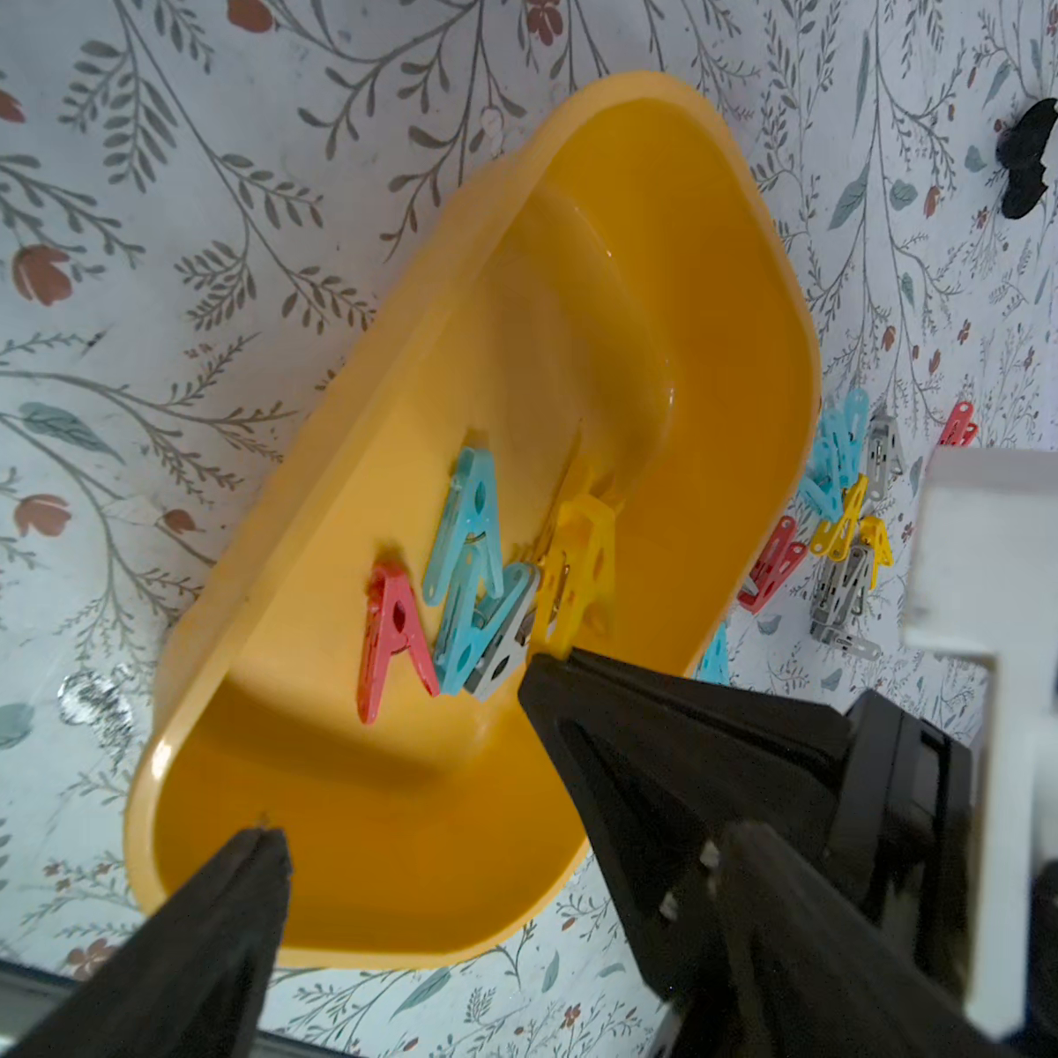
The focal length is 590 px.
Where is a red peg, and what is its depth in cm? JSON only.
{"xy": [791, 556], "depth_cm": 36.9}
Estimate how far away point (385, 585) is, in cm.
20.5
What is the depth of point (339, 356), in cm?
18.3
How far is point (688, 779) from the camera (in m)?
0.14
